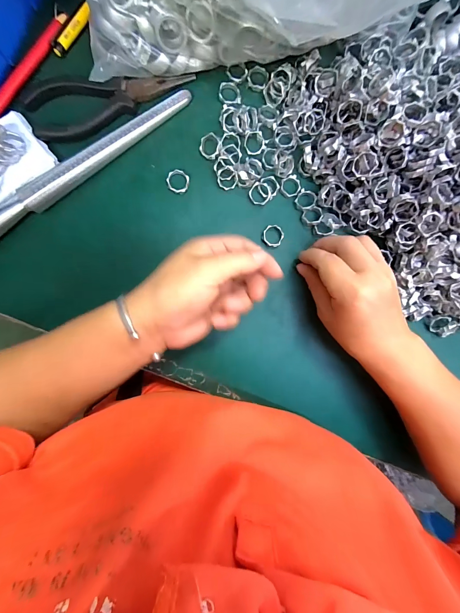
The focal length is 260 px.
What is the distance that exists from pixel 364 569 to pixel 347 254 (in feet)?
0.678

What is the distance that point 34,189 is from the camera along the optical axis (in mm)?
229

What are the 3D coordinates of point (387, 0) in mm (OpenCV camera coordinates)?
(112, -217, 186)

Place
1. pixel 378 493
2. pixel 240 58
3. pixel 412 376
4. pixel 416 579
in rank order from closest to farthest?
pixel 416 579 < pixel 378 493 < pixel 412 376 < pixel 240 58

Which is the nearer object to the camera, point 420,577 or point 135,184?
point 420,577

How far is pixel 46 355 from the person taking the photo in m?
0.192

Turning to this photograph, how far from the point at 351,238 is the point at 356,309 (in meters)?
0.066

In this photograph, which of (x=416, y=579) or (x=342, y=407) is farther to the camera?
(x=342, y=407)

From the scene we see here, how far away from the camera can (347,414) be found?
0.289 m

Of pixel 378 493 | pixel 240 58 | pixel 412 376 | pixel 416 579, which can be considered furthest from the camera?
pixel 240 58

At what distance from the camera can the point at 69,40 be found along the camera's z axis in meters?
0.242

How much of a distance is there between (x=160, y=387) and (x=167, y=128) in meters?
0.272

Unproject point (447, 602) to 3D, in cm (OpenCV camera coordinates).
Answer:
(11.2, 15.2, 13.6)

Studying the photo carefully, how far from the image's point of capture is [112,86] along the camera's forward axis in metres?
0.240

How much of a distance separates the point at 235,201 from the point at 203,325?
135mm

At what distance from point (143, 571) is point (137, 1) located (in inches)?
13.97

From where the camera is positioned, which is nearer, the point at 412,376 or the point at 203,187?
the point at 412,376

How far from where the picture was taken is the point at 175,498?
135 millimetres

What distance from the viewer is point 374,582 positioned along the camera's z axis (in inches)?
5.33

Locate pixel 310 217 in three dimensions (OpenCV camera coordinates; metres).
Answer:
(0.085, -0.095, 0.280)

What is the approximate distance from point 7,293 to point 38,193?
0.099 m

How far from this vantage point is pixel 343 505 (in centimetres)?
17.1

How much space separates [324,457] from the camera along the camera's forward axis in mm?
203
